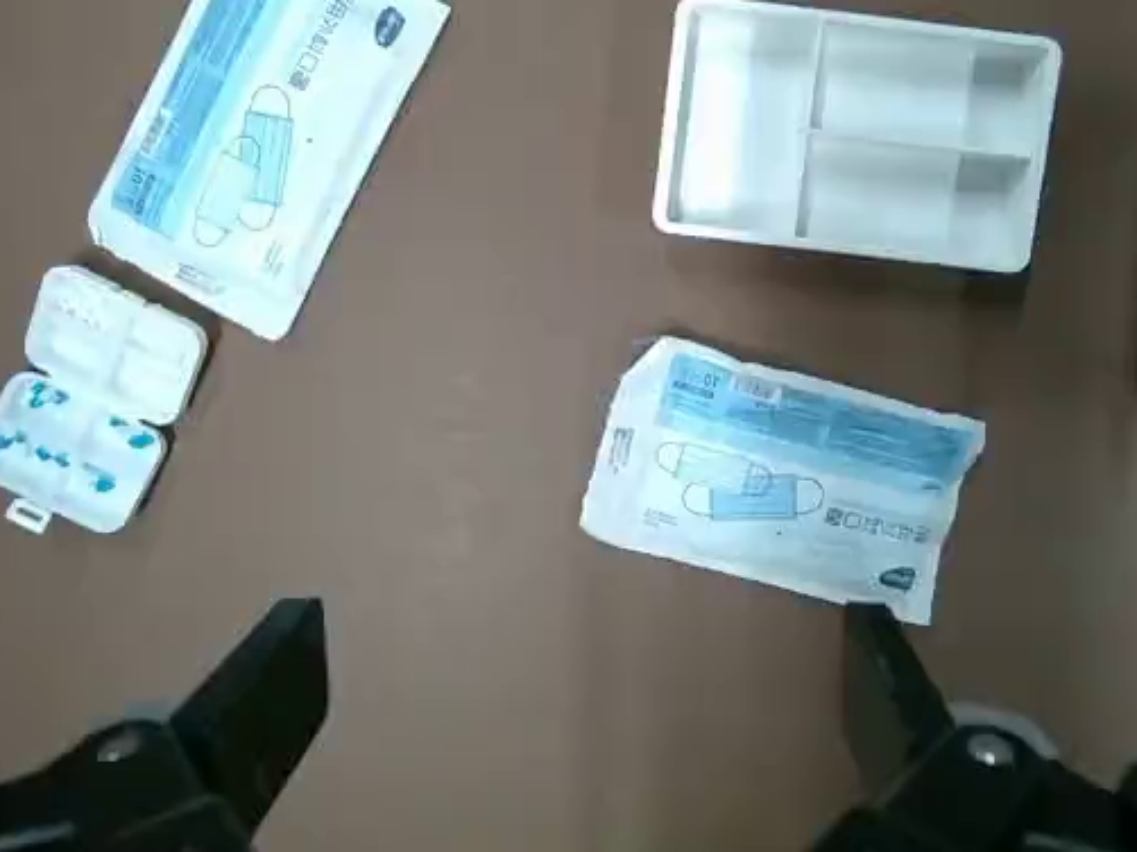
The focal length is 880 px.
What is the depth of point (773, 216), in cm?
56.9
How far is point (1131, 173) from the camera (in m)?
0.57
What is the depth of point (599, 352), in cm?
58.4
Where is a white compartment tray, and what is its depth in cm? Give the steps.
Pixel: (821, 130)
Edge pixels: (664, 111), (1044, 157)
Size in the image = √((1044 − 664)² + (157 − 111)²) = 383 px
True size ≈ 23.7 cm
Distance from the camera = focal length × true size / size in the image = 880 × 23.7 / 383 = 54.5 cm
